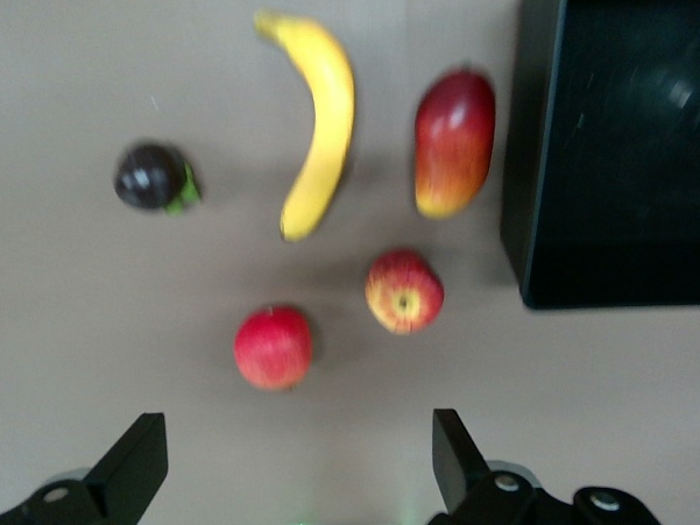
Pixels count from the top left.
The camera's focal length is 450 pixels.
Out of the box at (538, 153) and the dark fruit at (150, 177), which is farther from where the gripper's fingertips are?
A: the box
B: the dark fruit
B
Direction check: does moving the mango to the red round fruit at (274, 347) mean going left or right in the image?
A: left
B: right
A
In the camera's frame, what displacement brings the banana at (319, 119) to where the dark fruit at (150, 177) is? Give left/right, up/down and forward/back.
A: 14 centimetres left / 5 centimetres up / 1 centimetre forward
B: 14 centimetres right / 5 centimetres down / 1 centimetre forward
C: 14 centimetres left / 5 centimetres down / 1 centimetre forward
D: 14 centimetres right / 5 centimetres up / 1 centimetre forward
C
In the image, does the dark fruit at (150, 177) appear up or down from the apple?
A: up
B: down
A
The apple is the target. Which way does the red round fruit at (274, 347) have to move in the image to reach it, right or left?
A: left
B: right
B
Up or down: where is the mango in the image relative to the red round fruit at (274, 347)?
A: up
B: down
A
